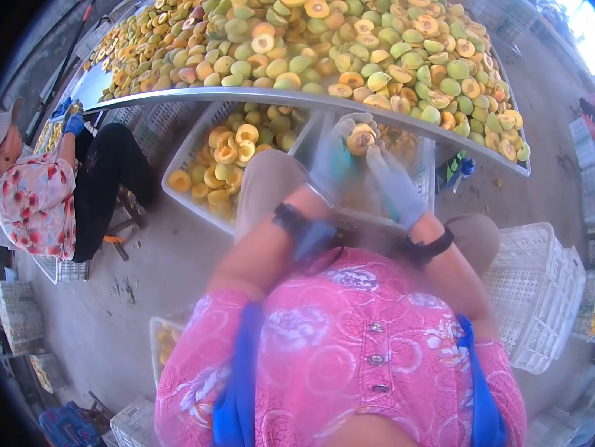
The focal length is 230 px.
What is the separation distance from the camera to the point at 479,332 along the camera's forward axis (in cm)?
23.0

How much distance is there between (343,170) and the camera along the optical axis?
334 mm

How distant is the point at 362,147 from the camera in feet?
1.155

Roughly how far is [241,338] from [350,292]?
0.473 feet

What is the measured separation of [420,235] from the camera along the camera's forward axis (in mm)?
309

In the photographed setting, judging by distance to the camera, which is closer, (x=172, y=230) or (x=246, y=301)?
(x=246, y=301)

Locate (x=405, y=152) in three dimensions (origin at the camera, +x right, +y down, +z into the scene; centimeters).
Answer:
(36.4, -24.5, 69.1)

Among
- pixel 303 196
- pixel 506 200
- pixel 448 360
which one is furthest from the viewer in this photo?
pixel 506 200

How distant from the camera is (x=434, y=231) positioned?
0.976ft

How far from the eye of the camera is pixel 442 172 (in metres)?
0.677

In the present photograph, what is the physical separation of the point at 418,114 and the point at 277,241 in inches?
16.74

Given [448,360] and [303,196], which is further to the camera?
[303,196]

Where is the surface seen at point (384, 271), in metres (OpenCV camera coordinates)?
(0.131, 0.073, 0.326)

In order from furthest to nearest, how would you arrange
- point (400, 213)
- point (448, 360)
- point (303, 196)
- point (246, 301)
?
point (303, 196) > point (400, 213) > point (246, 301) > point (448, 360)

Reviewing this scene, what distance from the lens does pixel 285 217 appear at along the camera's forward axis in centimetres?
33.4

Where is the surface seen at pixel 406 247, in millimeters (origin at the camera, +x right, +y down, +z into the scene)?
(185, 41, 356)

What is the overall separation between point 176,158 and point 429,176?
77.6cm

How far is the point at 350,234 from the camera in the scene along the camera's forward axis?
0.832 metres

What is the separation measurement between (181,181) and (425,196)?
0.731m

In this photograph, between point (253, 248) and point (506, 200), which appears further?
point (506, 200)

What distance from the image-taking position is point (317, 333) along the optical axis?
0.190 metres

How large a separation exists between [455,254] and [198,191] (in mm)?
695

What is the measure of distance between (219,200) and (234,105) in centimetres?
37.8
